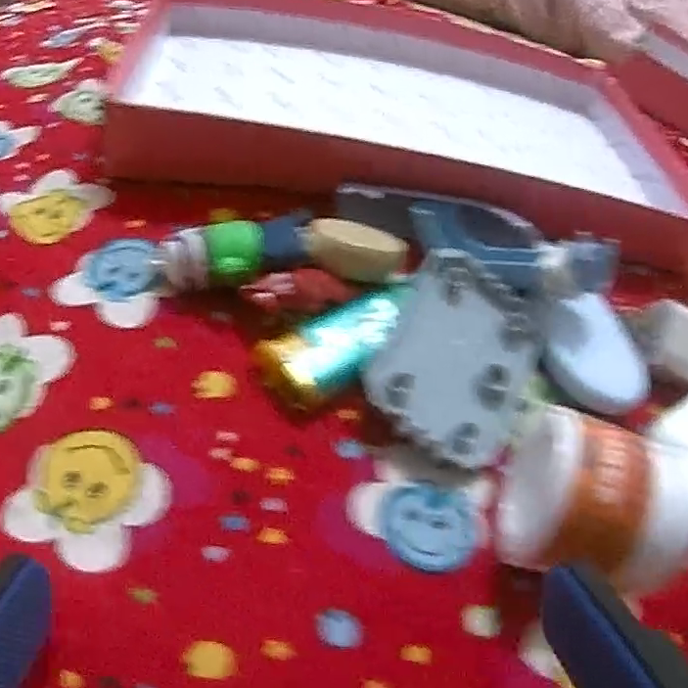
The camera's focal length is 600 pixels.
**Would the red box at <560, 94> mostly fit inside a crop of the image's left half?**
no

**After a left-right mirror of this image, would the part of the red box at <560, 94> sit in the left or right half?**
left

